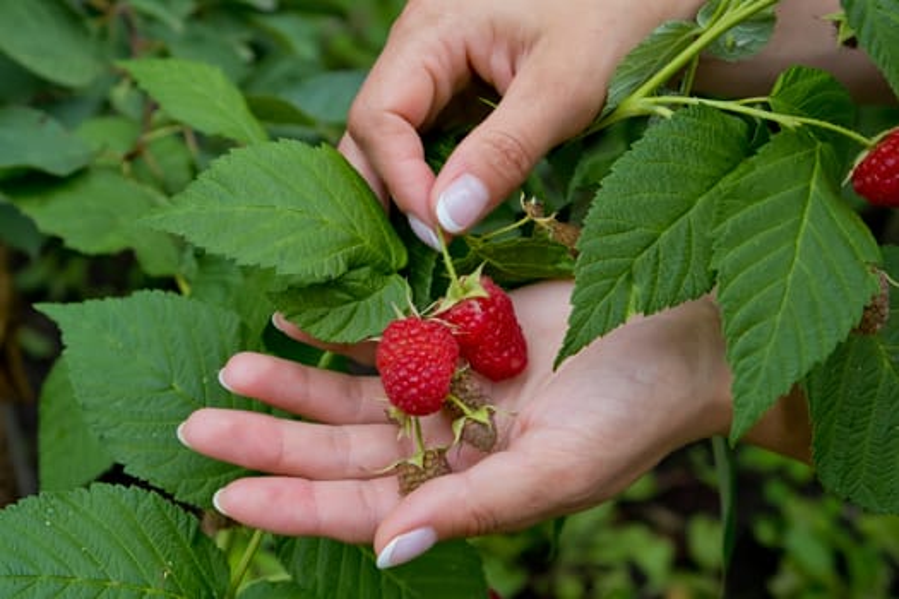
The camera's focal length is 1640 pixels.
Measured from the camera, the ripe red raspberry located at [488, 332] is 42.3 centimeters away.
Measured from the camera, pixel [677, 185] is 38.7 centimeters away.
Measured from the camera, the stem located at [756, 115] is 40.1 centimeters away.
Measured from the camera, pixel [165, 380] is 43.7 centimeters away.
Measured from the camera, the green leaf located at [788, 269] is 37.0 centimeters away.
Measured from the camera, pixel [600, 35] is 44.8 centimeters away.
